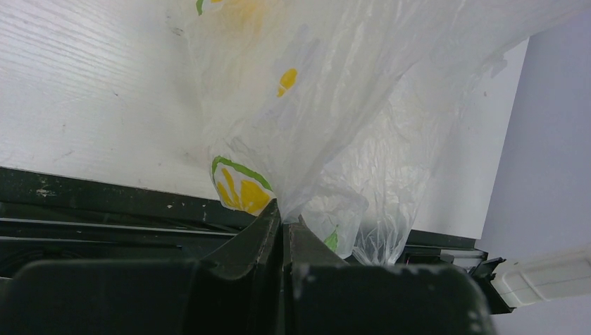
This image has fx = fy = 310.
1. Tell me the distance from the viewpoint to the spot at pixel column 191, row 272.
approx. 1.3 in
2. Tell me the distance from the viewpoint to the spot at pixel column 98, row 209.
approx. 9.7 in
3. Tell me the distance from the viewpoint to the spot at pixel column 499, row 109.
approx. 28.6 in
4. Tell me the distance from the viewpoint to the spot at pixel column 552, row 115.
approx. 29.4 in
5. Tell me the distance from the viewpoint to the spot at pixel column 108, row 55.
approx. 9.1 in
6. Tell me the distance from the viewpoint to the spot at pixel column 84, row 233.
approx. 9.4 in
